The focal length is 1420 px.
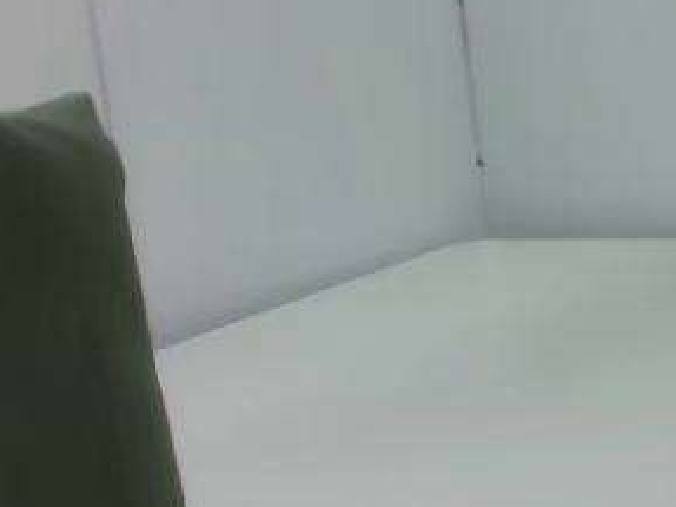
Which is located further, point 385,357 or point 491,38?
point 491,38

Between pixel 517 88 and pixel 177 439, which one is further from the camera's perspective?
pixel 517 88

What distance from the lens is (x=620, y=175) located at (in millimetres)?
1167

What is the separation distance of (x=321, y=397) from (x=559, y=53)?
48.7 centimetres

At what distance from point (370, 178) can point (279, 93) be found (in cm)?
12.0

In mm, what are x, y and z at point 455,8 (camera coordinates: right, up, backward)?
(104, 218, -1257)

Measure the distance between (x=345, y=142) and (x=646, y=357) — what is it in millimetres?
435

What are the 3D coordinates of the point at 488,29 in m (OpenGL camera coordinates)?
(0.132, 0.197, -1.238)

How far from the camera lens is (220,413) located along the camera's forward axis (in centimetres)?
81.7

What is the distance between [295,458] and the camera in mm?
712

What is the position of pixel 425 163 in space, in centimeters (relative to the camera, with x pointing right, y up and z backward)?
(7.5, 7.8, -123.4)

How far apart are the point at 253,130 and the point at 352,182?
113 mm

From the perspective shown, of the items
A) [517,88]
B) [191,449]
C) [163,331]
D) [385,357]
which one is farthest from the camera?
[517,88]

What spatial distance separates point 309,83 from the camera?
1.14 meters

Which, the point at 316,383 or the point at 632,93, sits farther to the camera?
the point at 632,93

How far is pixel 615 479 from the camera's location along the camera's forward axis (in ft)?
1.99

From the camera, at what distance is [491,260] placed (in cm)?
117.0

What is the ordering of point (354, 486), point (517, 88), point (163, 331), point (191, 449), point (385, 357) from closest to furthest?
point (354, 486) < point (191, 449) < point (385, 357) < point (163, 331) < point (517, 88)

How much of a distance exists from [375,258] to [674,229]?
24.9cm

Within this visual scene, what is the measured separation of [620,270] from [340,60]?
29.3cm

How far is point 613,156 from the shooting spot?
3.829ft

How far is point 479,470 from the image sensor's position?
65.1 centimetres

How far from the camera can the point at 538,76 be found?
1.21m
